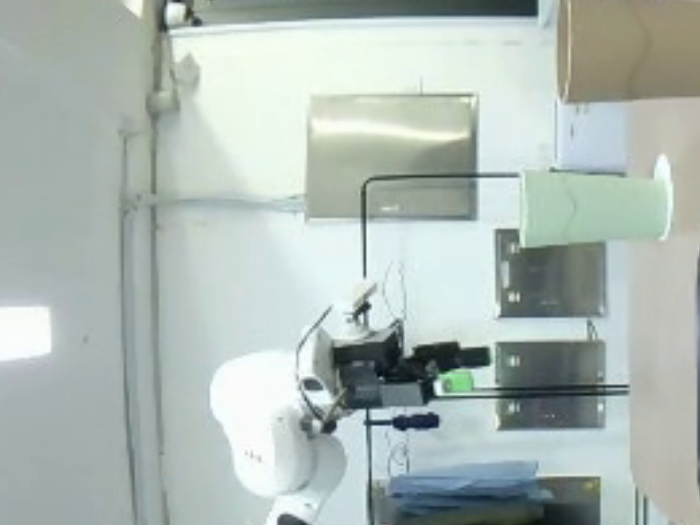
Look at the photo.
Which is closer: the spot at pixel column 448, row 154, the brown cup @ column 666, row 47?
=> the brown cup @ column 666, row 47
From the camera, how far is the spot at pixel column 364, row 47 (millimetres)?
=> ~4644 millimetres
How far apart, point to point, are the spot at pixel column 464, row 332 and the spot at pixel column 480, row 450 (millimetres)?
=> ~544 millimetres
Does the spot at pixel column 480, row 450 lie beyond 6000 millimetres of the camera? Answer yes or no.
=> no
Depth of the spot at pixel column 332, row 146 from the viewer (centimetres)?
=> ~458.6 centimetres
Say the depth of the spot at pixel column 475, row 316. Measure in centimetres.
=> ~441.7 centimetres
